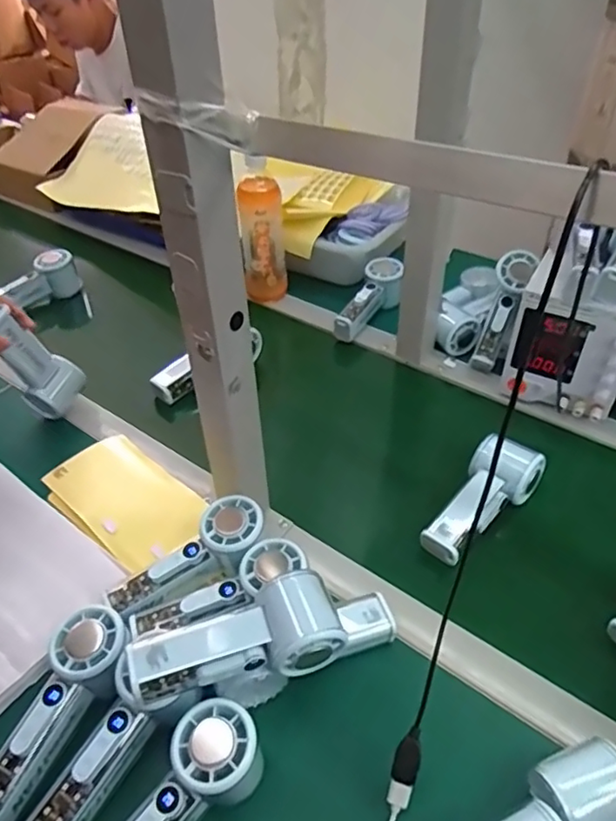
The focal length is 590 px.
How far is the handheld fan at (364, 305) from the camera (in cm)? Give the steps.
Endpoints: (396, 258), (346, 343)
Physical size ≈ 14.5 cm
Apparent size = √((396 - 346)² + (343 - 258)²) = 99 px
Depth = focal length · physical size / apparent size = 590 · 14.5 / 99 = 86.4 cm
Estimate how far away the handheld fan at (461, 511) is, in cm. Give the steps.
Endpoints: (521, 445), (443, 563)
Physical size ≈ 14.3 cm
Apparent size = √((521 - 443)² + (563 - 445)²) = 141 px
Depth = focal length · physical size / apparent size = 590 · 14.3 / 141 = 59.8 cm
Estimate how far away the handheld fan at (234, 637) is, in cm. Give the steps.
Endpoints: (132, 692), (336, 608)
Physical size ≈ 16.1 cm
Apparent size = √((336 - 132)² + (692 - 608)²) = 221 px
Depth = focal length · physical size / apparent size = 590 · 16.1 / 221 = 43.0 cm
